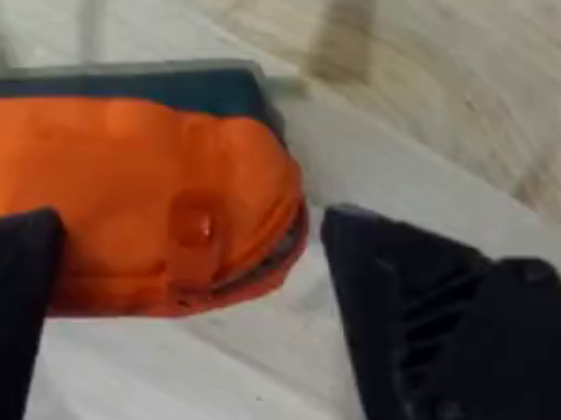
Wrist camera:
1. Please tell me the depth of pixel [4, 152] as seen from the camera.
0.223 metres
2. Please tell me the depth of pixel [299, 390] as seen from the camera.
0.341 metres
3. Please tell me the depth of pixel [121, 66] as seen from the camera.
0.272 metres
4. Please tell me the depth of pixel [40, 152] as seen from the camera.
0.222 metres
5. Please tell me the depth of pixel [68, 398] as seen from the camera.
0.352 metres
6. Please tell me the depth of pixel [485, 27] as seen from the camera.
0.261 metres
